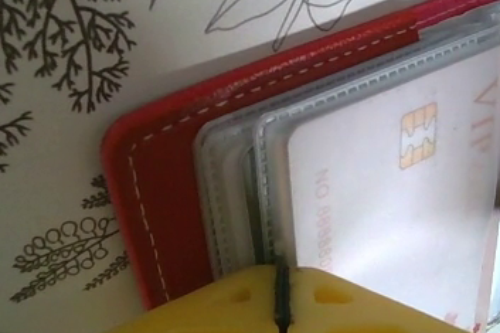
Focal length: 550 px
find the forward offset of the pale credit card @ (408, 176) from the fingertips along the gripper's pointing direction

1.4 centimetres

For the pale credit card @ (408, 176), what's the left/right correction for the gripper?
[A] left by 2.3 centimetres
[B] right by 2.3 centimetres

[B]

